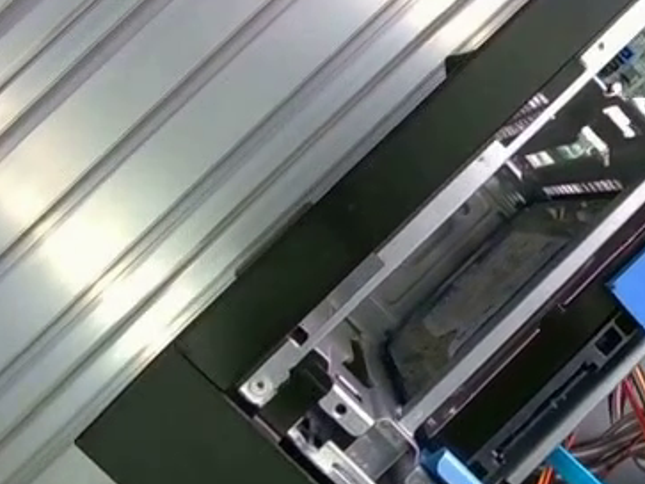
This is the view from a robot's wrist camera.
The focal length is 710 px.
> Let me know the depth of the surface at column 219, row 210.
Estimated at 0.360 metres.
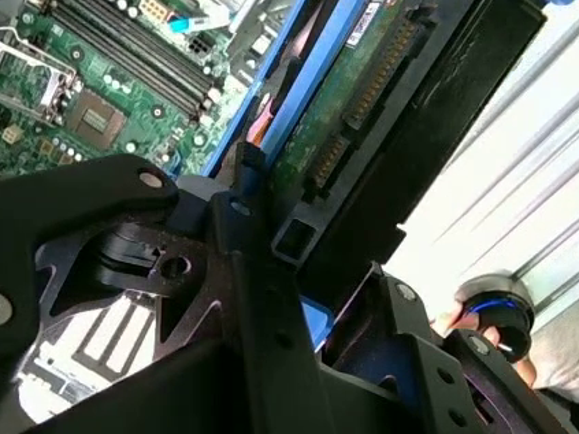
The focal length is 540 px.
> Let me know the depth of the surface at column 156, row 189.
Estimated at 0.106 metres.
